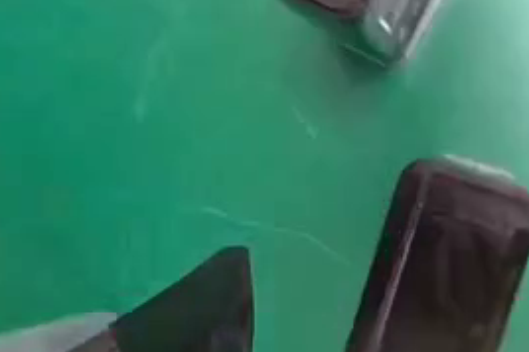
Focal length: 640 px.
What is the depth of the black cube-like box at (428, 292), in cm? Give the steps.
True size: about 3.0 cm
Edges: (369, 273), (508, 318)
Size in pixels = sqrt((508 - 369)^2 + (318 - 273)^2) = 146 px
Distance = focal length * true size / size in pixels = 640 * 3.0 / 146 = 13.2 cm
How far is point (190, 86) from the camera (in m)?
0.236
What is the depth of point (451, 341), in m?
0.133
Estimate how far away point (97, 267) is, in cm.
24.6
